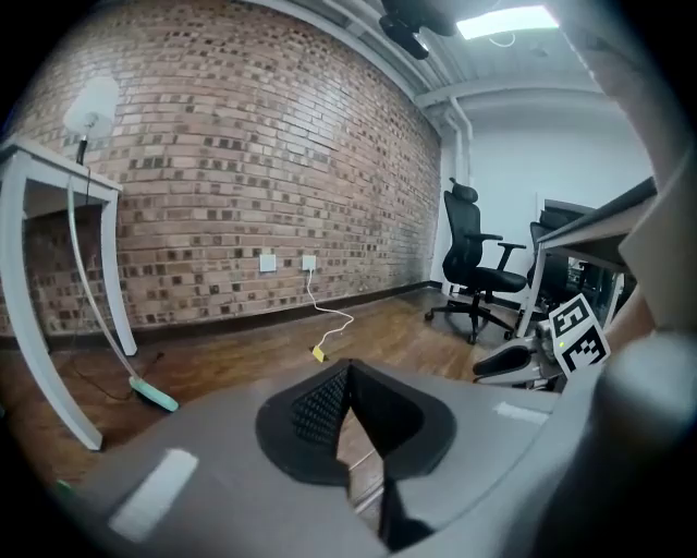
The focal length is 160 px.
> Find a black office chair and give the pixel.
[475, 261]
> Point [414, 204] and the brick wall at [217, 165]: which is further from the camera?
Point [414, 204].
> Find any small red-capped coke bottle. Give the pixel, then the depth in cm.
No small red-capped coke bottle in view, so I can't say.
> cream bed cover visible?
No.
